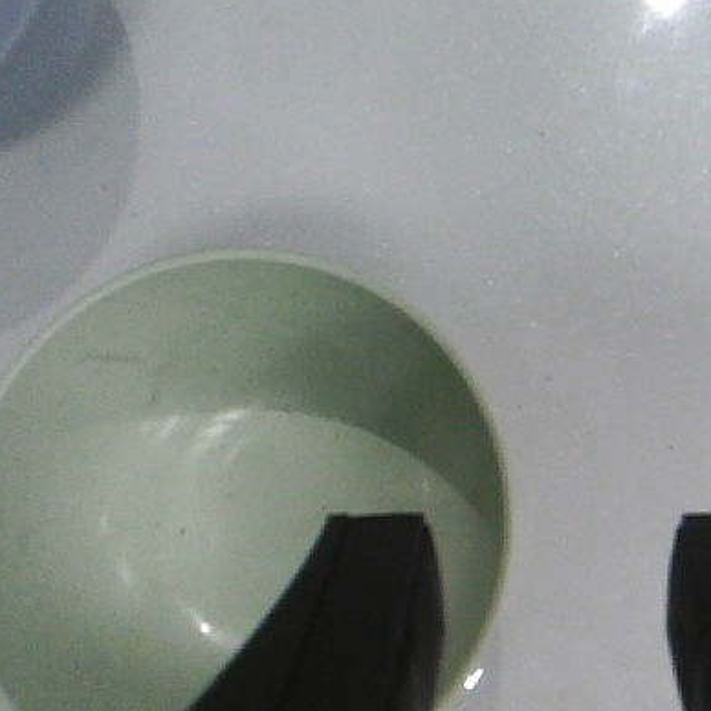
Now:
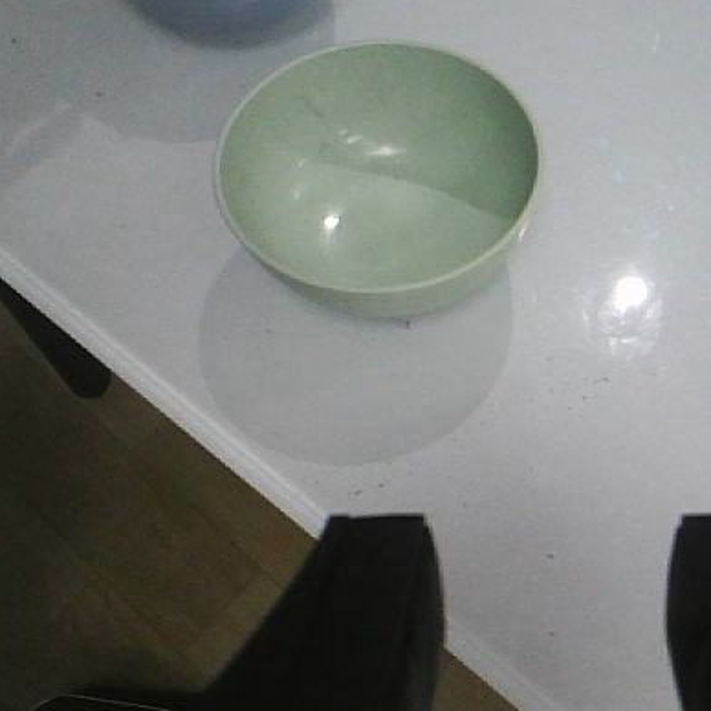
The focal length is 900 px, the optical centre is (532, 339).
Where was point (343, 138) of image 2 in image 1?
[183, 373]
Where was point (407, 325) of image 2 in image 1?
hidden
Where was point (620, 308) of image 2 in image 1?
hidden
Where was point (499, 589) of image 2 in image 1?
out of view
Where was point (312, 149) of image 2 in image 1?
[132, 408]
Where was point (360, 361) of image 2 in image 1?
out of view
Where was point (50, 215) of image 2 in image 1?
out of view
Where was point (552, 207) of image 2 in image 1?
[547, 419]
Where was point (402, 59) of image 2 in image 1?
[245, 264]
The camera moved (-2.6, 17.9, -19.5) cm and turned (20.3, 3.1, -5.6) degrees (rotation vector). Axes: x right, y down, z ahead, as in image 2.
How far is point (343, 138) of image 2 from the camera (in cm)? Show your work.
Same point in image 1: (183, 373)
Lens distortion: small
Corrected for the turn = (183, 373) rotated by (-20.3, -3.1, 5.6) degrees = (78, 674)
Shift in y = 674 − 138 = 536 px
Pixels from centre = 674 − 339 = 335 px
Depth = (focal length × move down − pixels from centre × move ahead) ÷ shift = (900 × 17.9 − 335 × (-19.5)) ÷ 536 = (16110 − (-6532.5)) ÷ 536 = 22642.5 ÷ 536 = 42.2 cm
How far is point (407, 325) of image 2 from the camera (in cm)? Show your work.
Same point in image 1: hidden, so can't triangulate
Depth by eye ≈ 40.4 cm
